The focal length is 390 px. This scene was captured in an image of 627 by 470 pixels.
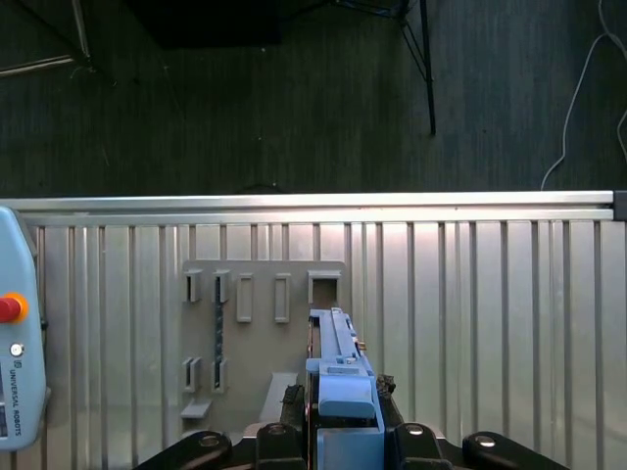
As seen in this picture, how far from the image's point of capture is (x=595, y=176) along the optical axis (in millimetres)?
1309

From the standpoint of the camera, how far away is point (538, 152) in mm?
1307

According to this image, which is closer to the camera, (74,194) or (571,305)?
(571,305)

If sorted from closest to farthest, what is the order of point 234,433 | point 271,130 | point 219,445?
1. point 219,445
2. point 234,433
3. point 271,130

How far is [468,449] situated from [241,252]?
0.414 meters

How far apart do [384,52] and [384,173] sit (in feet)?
1.360

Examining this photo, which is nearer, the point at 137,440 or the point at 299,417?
the point at 299,417

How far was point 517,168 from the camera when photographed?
1.306 m

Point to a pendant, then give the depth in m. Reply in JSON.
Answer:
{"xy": [15, 363], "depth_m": 0.457}

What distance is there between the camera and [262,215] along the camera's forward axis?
0.494 metres

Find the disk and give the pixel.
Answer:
(337, 358)

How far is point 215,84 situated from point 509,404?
125.1 cm

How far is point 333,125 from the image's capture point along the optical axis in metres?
1.305

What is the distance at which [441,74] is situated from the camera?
1309mm

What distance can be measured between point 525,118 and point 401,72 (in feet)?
1.485

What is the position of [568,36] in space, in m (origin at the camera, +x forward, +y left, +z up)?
(1.316, -0.877, 0.697)

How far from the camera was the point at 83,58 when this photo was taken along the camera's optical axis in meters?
1.164

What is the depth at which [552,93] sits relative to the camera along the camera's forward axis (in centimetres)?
131.1

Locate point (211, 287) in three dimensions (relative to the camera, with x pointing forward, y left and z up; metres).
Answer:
(0.483, 0.128, -0.060)

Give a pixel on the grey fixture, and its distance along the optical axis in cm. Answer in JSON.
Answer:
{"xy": [259, 330], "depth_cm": 48.4}
